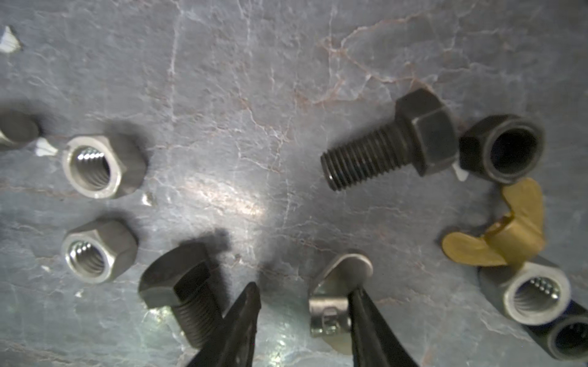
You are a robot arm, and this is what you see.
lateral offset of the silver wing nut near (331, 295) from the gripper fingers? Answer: Should be 0.014 metres right.
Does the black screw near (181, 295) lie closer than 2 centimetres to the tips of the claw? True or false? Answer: False.
